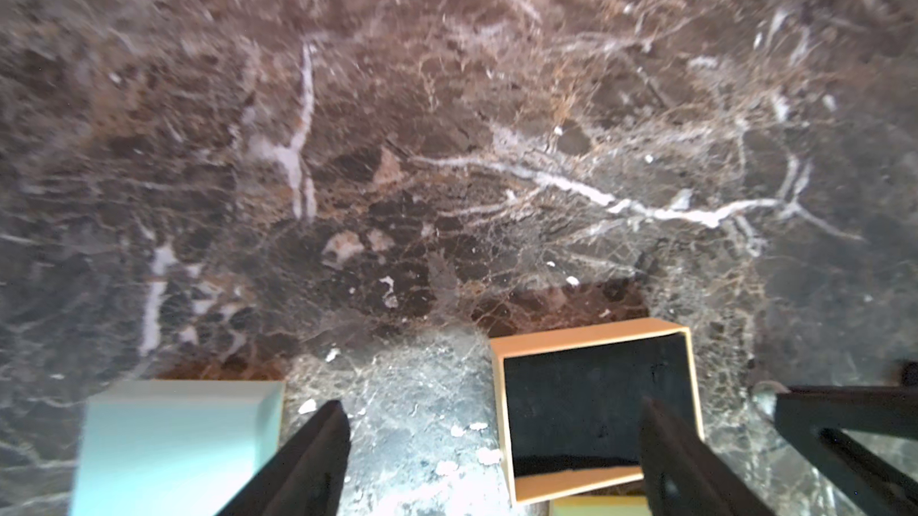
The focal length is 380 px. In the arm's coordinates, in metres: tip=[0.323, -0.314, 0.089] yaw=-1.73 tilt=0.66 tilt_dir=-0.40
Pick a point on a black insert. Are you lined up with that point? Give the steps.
Black insert: at (580, 404)
Going straight down, the gripper lands at: (461, 358)
Gap right in the image ~ 0.046 m
Gap up in the image ~ -0.014 m
Image right, in the arm's axes = (cos(yaw), sin(yaw)) = (cos(-1.73), sin(-1.73)) = (-0.159, -0.987)
Image up, in the arm's axes = (-sin(yaw), cos(yaw)) = (0.987, -0.159)
Move = gap right * image right + gap up * image up = 0.046 * (-0.159, -0.987) + (-0.014) * (0.987, -0.159) = (-0.021, -0.043) m
New position = tip + move = (0.323, -0.314) + (-0.021, -0.043) = (0.302, -0.357) m
Length of the move = sqrt((-0.021)**2 + (-0.043)**2) = 0.048 m
Lined up (within 0.02 m)? 0.048 >= 0.02, so no
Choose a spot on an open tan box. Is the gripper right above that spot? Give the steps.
Open tan box: at (580, 338)
Going straight down, the gripper lands at: (461, 358)
Gap right in the image ~ 0.046 m
Gap up in the image ~ 0.009 m
Image right, in the arm's axes = (cos(yaw), sin(yaw)) = (cos(-1.73), sin(-1.73)) = (-0.159, -0.987)
Image up, in the arm's axes = (-sin(yaw), cos(yaw)) = (0.987, -0.159)
Move = gap right * image right + gap up * image up = 0.046 * (-0.159, -0.987) + 0.009 * (0.987, -0.159) = (0.002, -0.047) m
New position = tip + move = (0.323, -0.314) + (0.002, -0.047) = (0.325, -0.361) m
Length of the move = sqrt(0.002**2 + (-0.047)**2) = 0.047 m
Lined up (within 0.02 m)? 0.047 >= 0.02, so no
